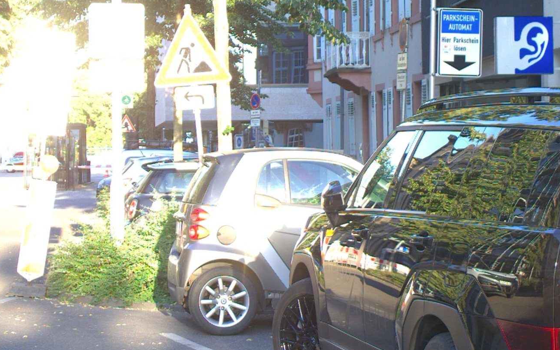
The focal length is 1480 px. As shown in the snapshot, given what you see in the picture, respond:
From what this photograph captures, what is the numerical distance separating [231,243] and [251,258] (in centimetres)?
21

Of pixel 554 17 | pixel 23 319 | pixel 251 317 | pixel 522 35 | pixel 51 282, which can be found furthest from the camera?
pixel 554 17

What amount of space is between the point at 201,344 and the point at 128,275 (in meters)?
3.34

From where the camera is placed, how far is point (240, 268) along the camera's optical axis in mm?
12435

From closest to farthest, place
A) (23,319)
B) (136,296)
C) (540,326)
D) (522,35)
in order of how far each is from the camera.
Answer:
(540,326), (23,319), (136,296), (522,35)

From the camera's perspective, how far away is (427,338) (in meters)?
6.34

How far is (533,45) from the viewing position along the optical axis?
68.1 feet

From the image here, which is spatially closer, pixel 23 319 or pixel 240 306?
pixel 240 306

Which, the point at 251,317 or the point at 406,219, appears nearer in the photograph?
the point at 406,219

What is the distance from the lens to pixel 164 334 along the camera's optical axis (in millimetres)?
12428

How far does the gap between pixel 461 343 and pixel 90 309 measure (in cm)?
892

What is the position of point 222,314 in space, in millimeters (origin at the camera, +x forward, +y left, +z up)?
(12142, 475, -1139)

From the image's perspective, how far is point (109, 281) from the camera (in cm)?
1527

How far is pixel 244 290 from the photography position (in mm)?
12134

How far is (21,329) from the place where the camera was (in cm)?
1266

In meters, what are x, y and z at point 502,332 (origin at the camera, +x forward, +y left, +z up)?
(5.63, -0.84, -0.59)

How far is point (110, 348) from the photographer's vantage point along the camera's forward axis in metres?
11.4

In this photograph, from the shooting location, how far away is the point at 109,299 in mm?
14950

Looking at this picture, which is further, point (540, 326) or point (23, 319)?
point (23, 319)

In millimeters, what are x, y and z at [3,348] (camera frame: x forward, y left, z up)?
(11329, 2132, -1331)

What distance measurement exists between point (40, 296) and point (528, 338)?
11122mm

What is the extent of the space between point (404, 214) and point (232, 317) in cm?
474

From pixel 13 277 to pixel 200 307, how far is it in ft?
22.4
